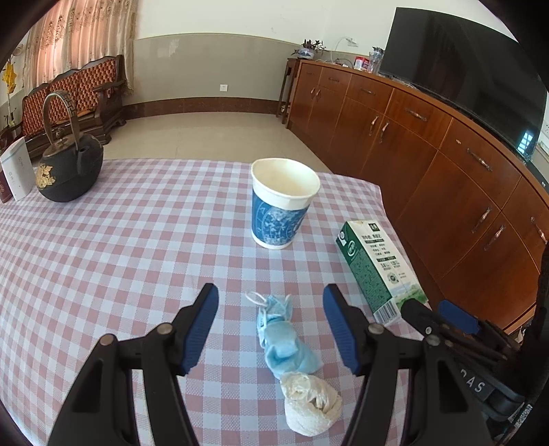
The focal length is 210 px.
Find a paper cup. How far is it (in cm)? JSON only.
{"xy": [280, 202], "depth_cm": 18.2}
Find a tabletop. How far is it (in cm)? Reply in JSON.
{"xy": [103, 240], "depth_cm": 20.4}
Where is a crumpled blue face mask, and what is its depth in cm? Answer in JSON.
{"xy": [283, 338], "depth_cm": 12.7}
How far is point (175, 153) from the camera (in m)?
1.302
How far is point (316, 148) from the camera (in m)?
1.522
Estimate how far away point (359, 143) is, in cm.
108.0
